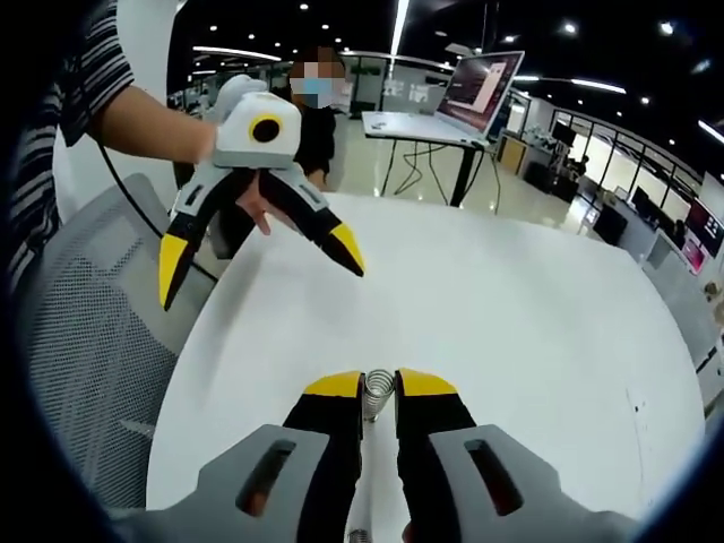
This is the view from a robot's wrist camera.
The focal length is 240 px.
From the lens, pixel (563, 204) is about 3.42 metres away.
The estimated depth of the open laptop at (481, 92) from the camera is 0.41 metres.
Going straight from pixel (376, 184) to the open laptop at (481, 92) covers 2.11 metres.
